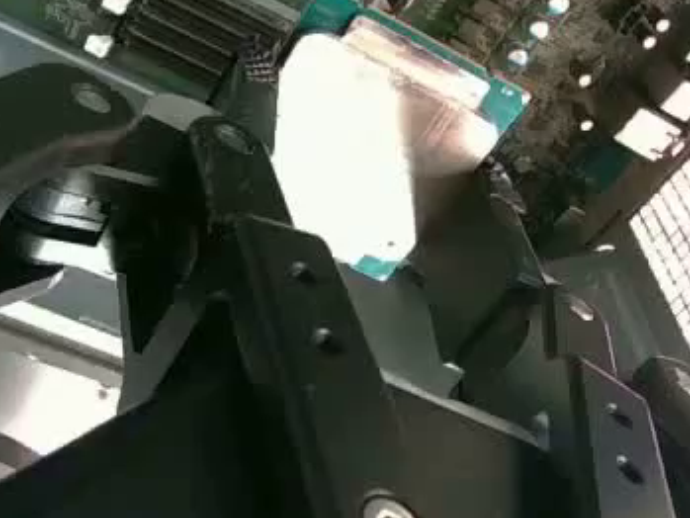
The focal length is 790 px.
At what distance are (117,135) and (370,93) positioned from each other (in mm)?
55

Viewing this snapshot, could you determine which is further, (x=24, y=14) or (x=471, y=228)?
(x=24, y=14)

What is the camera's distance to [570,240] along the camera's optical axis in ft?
1.140

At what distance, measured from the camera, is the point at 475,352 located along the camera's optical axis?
12.1cm

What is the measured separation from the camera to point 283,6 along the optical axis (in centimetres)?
30.3

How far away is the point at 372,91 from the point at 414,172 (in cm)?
1.7

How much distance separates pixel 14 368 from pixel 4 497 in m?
0.357

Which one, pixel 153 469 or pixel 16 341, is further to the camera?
pixel 16 341

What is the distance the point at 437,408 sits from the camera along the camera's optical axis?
88 mm

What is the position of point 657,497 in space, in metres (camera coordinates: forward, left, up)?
(0.084, -0.032, -0.024)

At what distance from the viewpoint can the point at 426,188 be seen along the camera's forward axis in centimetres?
14.7

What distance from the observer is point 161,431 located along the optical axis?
0.071 metres

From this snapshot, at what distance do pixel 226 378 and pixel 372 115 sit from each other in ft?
0.247

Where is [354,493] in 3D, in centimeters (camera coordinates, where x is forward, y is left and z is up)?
(6.5, -0.1, -1.9)

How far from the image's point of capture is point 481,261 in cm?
13.3

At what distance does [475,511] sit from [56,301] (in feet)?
0.541

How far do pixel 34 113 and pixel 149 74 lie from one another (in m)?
0.242

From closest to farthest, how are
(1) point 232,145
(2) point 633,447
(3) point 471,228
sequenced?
(2) point 633,447 < (1) point 232,145 < (3) point 471,228

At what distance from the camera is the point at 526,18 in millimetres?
309

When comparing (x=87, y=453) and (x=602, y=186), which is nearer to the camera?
(x=87, y=453)

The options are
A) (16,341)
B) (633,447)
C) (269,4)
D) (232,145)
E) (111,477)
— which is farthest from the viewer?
(269,4)

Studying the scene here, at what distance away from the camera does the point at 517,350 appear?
111mm

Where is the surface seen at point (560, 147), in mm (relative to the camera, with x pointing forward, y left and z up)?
(349, -95, 50)
